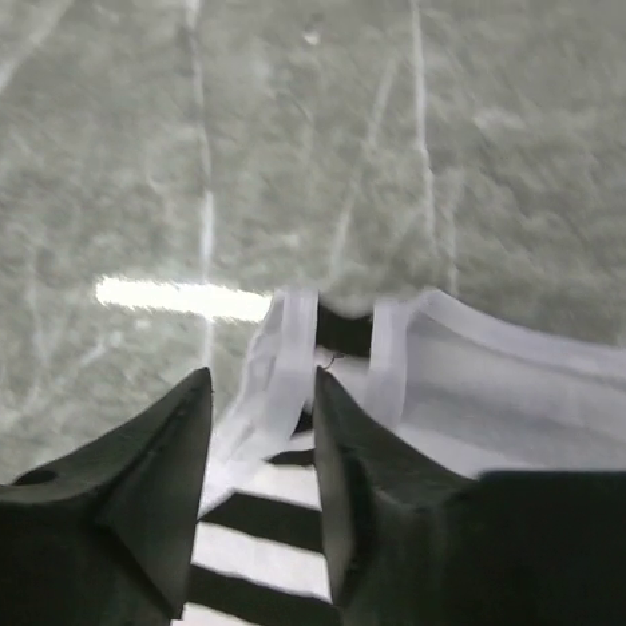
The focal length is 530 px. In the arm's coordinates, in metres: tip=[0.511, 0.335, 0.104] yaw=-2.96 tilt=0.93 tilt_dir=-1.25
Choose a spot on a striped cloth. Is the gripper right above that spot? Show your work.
Striped cloth: at (258, 581)
Spot straight below the gripper: (305, 368)
Gap right in the image ≈ -0.021 m
Gap up in the image ≈ -0.095 m
Image right, in the arm's axes = (cos(yaw), sin(yaw)) = (cos(-2.96), sin(-2.96)) = (-0.984, -0.181)
Image up, in the arm's axes = (-sin(yaw), cos(yaw)) = (0.181, -0.984)
Move = gap right × image right + gap up × image up = -0.021 × (-0.984, -0.181) + (-0.095) × (0.181, -0.984) = (0.003, 0.097) m
New position = tip + move = (0.511, 0.335) + (0.003, 0.097) = (0.514, 0.432) m
Length of the move = √(0.003² + 0.097²) = 0.097 m
Lined up (within 0.02 m)? 0.097 ≥ 0.02, so no
